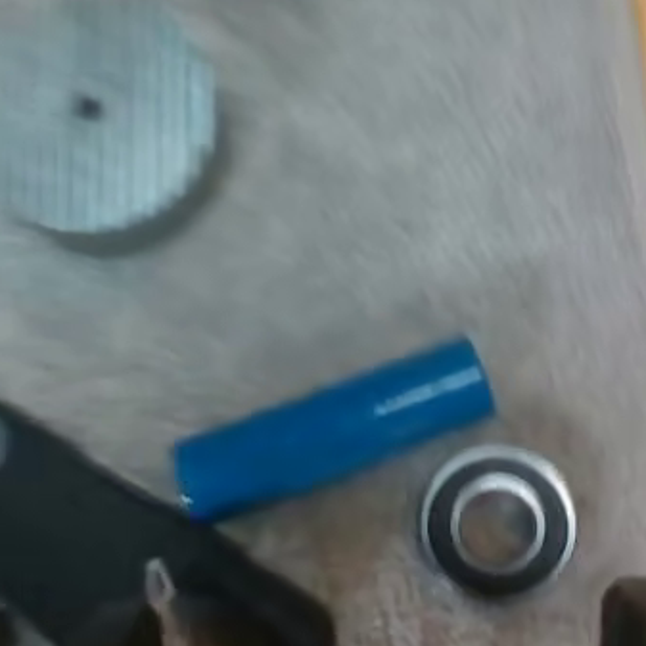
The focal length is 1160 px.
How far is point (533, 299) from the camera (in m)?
0.238
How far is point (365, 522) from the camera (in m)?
0.232
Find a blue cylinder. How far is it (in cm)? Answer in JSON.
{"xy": [298, 445], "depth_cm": 22.0}
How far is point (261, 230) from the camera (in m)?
0.242
